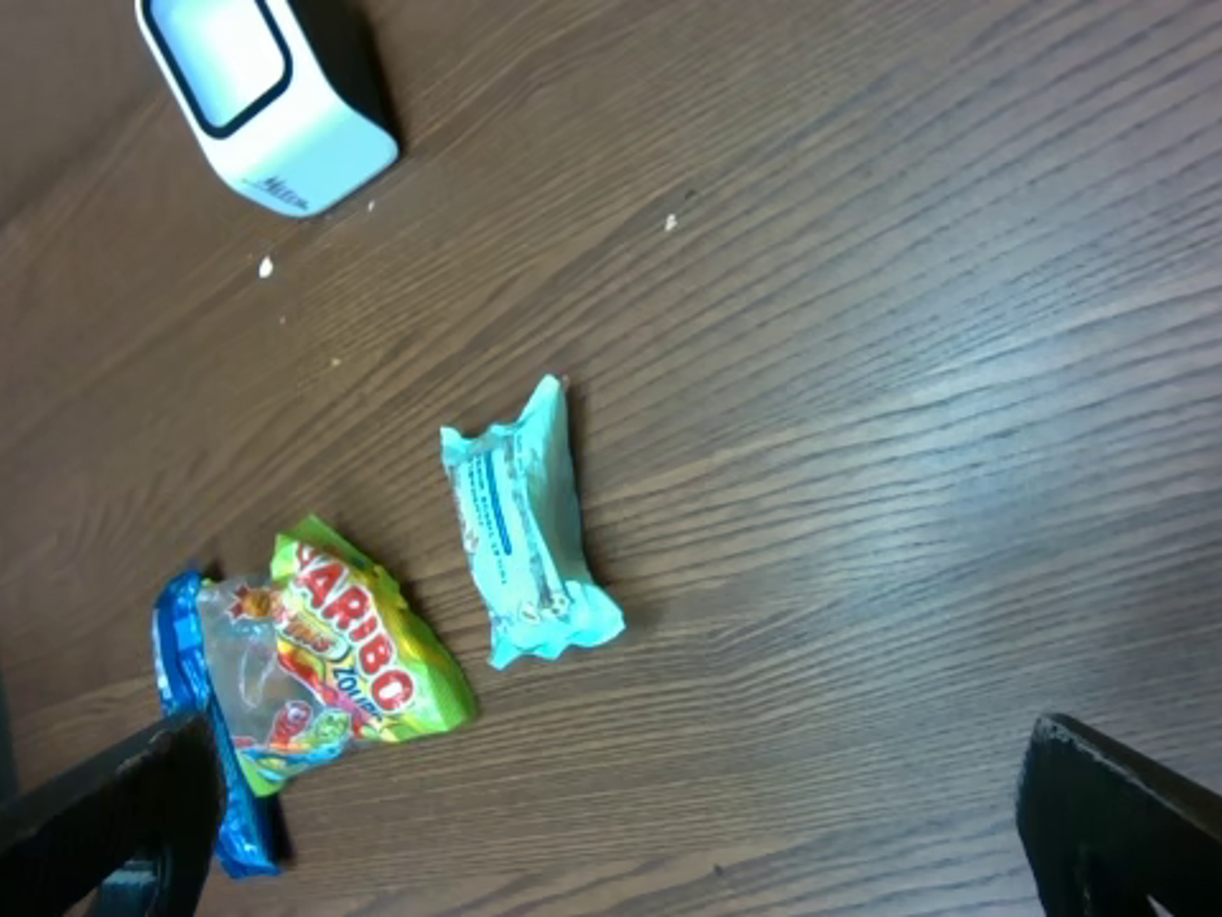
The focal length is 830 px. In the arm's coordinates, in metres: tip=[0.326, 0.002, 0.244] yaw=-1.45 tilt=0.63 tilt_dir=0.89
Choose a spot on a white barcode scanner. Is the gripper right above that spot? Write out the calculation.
White barcode scanner: at (263, 59)
Where the gripper would land: (918, 551)
Error right in the picture ≈ -0.298 m
Error up in the picture ≈ 0.234 m
Picture right, in the arm's axes = (cos(yaw), sin(yaw)) = (cos(-1.45), sin(-1.45)) = (0.121, -0.993)
Picture up, in the arm's axes = (-sin(yaw), cos(yaw)) = (0.993, 0.121)
Move = error right × picture right + error up × picture up = -0.298 × (0.121, -0.993) + 0.234 × (0.993, 0.121) = (0.196, 0.324) m
Goal = tip + move = (0.326, 0.002) + (0.196, 0.324) = (0.522, 0.326) m
Length of the move = √(0.196² + 0.324²) = 0.379 m
Lined up (within 0.02 m)? 0.379 ≥ 0.02, so no
